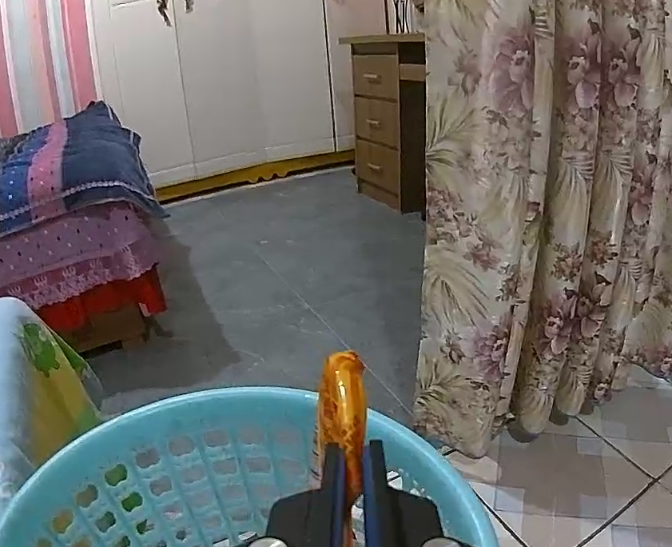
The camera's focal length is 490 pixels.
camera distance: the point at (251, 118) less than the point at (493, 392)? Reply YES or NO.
NO
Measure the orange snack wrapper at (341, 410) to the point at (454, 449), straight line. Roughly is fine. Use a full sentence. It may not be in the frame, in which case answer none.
The vector from the orange snack wrapper at (341, 410) to the point at (454, 449) has a length of 0.80m.
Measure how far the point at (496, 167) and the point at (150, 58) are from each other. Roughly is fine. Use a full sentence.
The distance separating the point at (496, 167) and the point at (150, 58) is roughly 2.13m.
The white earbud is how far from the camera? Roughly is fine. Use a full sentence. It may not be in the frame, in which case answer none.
none
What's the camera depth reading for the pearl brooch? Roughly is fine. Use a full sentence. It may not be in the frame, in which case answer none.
none
